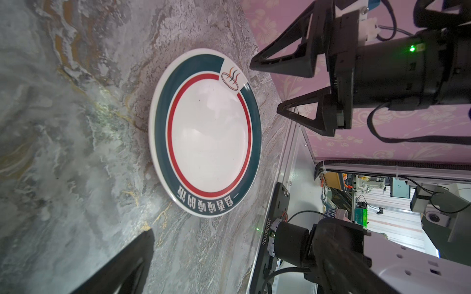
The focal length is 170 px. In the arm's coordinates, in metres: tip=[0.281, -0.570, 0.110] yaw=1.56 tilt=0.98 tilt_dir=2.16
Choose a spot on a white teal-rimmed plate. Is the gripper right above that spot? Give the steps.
White teal-rimmed plate: pixel (205, 128)
Going straight down, the gripper lands at: (152, 204)
Offset right in the picture ≈ 0.062 m
Offset up in the picture ≈ 0.073 m
Picture right, in the arm's axes = (cos(yaw), sin(yaw)) = (cos(1.56), sin(1.56)) = (0.011, 1.000)
Picture up, in the arm's axes = (-sin(yaw), cos(yaw)) = (-1.000, 0.011)
Move = offset right × picture right + offset up × picture up = 0.062 × (0.011, 1.000) + 0.073 × (-1.000, 0.011) = (-0.072, 0.063) m
Target = tip + move = (0.281, -0.570) + (-0.072, 0.063) = (0.209, -0.507) m
Length of the move = √((-0.072)² + 0.063²) = 0.096 m
Lined up (within 0.02 m)? 0.096 ≥ 0.02, so no
